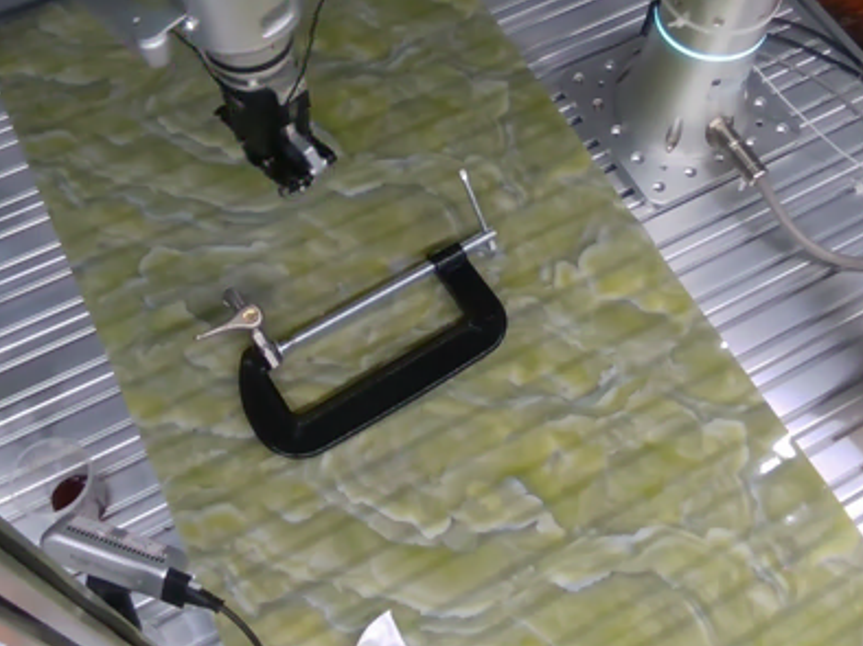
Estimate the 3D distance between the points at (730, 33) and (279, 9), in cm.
52.6
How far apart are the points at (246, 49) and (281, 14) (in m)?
0.037
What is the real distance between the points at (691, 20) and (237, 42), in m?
0.522
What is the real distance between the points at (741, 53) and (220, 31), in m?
0.597
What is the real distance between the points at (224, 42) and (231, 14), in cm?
3.0
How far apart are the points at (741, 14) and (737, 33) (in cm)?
2.9
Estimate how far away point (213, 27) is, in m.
0.718
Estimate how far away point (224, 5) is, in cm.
70.4
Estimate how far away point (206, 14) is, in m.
0.708
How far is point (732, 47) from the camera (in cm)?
106.7
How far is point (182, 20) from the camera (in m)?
0.731
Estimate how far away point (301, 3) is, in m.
0.752
